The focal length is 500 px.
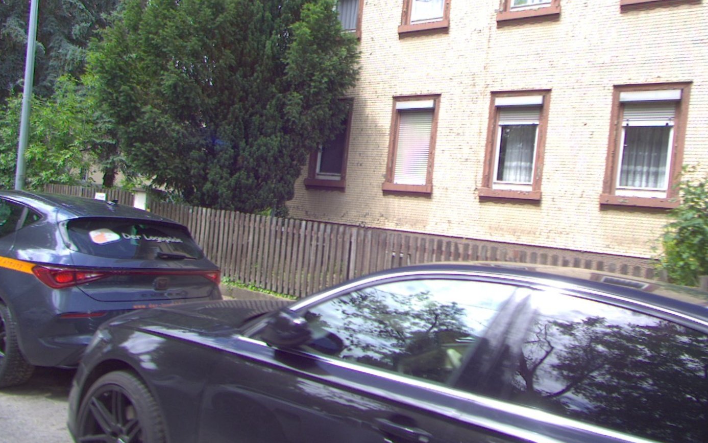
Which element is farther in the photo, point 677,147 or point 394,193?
point 394,193

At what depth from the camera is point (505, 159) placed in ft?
35.5

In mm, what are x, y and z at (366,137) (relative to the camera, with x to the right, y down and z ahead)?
(279, -1643, 10322)

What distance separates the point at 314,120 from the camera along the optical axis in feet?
30.8

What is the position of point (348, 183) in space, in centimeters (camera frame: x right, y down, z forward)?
(-9, -77, 1052)

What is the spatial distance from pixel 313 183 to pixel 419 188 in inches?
103

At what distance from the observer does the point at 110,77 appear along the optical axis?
8478mm

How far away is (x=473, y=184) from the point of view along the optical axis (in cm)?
884

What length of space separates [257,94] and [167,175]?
2.06m

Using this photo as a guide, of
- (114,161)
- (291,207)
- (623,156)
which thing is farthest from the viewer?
(114,161)

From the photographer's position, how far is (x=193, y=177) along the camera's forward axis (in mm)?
9035

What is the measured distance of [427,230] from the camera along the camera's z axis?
9334 mm

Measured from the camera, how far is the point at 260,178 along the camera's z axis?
367 inches

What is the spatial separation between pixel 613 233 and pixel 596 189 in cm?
71

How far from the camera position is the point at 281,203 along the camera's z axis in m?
9.58

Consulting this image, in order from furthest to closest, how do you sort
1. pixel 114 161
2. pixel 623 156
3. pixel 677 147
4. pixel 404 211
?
pixel 114 161 > pixel 404 211 > pixel 623 156 > pixel 677 147

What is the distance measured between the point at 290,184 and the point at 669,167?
6366 mm

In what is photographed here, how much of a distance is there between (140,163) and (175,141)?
0.65 m

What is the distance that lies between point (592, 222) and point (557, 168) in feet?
3.32

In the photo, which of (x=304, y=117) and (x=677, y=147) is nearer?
(x=677, y=147)

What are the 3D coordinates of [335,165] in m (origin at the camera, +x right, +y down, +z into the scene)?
(-0.40, -1.18, 11.15)

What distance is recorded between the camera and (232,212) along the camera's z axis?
8.90 m
